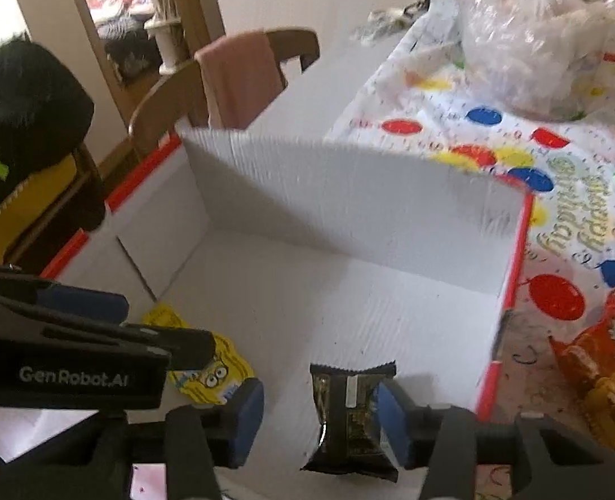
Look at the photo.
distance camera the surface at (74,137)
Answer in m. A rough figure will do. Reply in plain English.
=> The surface at (74,137) sits about 1.6 m away.
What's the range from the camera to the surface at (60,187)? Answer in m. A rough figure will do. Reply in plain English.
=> It's about 1.6 m away.
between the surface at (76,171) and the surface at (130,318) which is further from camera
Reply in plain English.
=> That's the surface at (76,171).
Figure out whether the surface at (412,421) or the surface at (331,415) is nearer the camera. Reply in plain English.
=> The surface at (412,421), I think.
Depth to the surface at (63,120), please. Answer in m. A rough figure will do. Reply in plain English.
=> Maybe 1.5 m.
